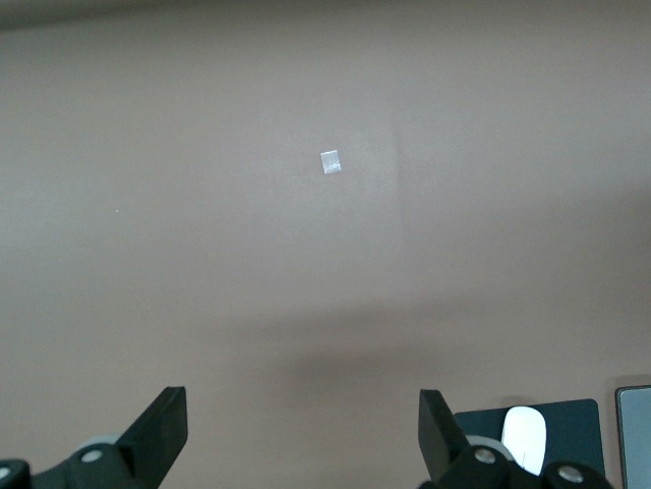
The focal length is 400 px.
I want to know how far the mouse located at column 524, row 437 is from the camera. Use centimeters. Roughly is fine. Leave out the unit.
54

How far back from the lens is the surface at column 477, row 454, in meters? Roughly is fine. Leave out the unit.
0.10

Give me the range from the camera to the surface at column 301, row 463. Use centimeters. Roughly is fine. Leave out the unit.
58

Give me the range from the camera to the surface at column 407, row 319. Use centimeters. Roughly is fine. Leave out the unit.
56

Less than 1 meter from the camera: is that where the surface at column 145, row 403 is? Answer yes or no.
Yes

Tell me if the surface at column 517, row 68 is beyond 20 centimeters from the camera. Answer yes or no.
Yes

